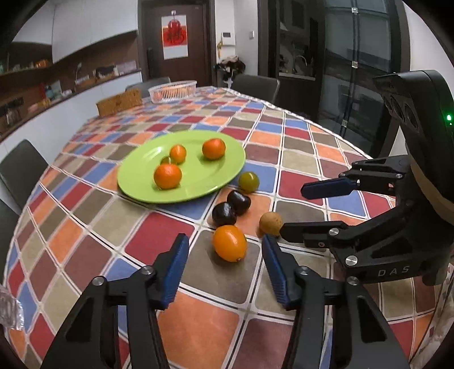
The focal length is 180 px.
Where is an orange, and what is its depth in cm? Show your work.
Position in the image: (229, 240)
Edge pixels: (212, 243), (246, 243)
Apparent size = 246 - 212 = 34 px
True size ~ 3.2 cm
Depth = focal length * true size / apparent size = 180 * 3.2 / 34 = 16.9 cm
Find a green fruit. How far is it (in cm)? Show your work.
Position in the image: (248, 181)
Edge pixels: (238, 182), (259, 182)
Apparent size = 259 - 238 = 21 px
True size ~ 2.8 cm
Depth = focal length * true size / apparent size = 180 * 2.8 / 21 = 24.0 cm
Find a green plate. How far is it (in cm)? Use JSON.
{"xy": [204, 176], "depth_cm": 26.4}
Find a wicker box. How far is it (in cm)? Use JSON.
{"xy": [119, 103], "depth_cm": 70.2}
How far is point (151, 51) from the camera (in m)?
1.530
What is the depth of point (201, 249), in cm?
17.6
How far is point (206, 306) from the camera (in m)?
0.131
